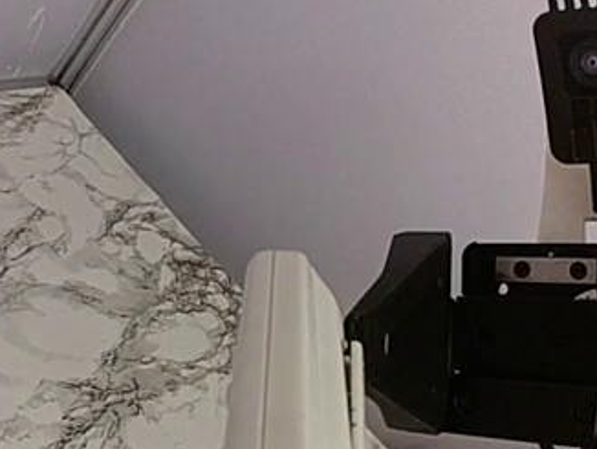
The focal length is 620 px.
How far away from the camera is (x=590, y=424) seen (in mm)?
174

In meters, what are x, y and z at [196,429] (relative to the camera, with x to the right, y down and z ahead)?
(-0.090, 0.179, 0.518)

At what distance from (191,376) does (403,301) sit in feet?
1.44

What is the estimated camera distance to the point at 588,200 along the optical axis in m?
0.20

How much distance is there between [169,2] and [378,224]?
0.38 metres

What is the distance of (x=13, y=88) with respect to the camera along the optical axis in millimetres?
687

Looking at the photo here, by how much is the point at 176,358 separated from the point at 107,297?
0.287 ft

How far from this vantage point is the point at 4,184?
0.56m

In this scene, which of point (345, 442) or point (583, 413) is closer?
point (345, 442)

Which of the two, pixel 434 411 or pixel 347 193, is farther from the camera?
pixel 347 193

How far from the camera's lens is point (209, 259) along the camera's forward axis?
2.361 feet

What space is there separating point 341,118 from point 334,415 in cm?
60.8

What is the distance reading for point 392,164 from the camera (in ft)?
2.23

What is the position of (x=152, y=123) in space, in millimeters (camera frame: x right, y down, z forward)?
(-185, -132, 775)

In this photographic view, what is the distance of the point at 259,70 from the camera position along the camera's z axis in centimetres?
71.1

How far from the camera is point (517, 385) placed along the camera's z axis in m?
0.19

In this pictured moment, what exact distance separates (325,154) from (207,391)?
0.30 meters

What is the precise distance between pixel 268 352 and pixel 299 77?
0.62m

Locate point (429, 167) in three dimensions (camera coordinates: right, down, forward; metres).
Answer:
(0.142, -0.063, 0.666)

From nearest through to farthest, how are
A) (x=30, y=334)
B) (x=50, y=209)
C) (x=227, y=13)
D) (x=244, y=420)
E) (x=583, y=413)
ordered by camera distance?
(x=244, y=420) < (x=583, y=413) < (x=30, y=334) < (x=50, y=209) < (x=227, y=13)

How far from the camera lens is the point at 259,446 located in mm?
85

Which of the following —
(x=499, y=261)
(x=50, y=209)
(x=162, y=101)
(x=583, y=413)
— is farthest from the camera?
(x=162, y=101)

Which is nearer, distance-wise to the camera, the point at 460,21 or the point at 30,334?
the point at 30,334
